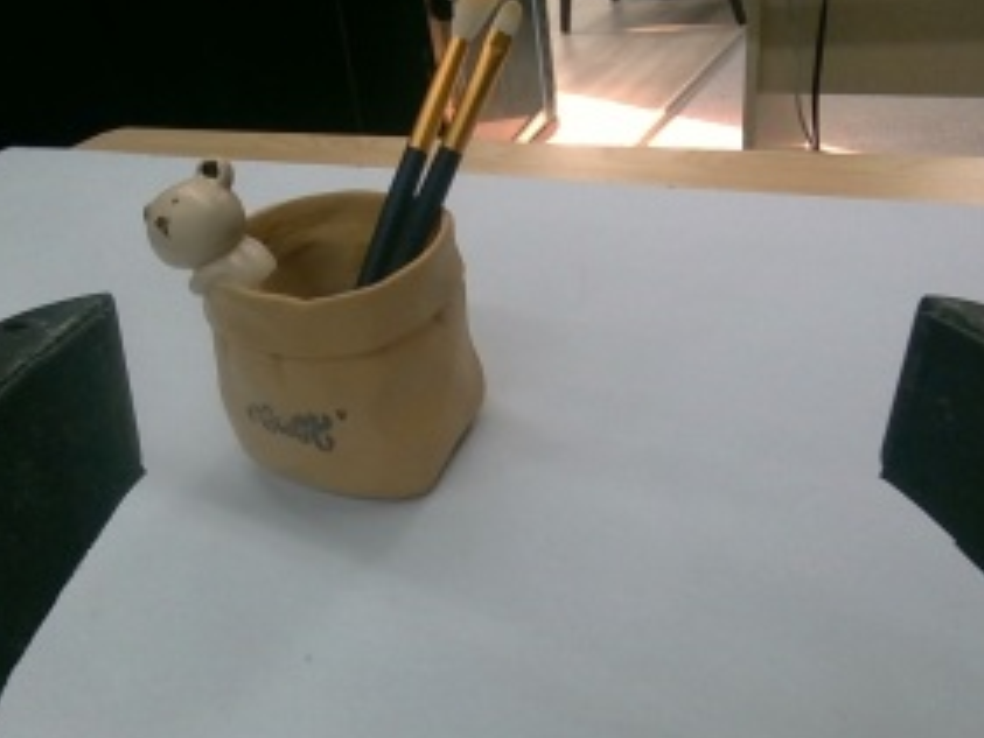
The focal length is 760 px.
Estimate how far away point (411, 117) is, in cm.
160.5
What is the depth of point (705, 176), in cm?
43.8
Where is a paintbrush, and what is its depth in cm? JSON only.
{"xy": [477, 1], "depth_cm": 22.8}
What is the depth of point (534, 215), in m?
0.390
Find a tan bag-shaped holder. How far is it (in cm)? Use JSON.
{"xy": [348, 365], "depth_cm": 20.7}
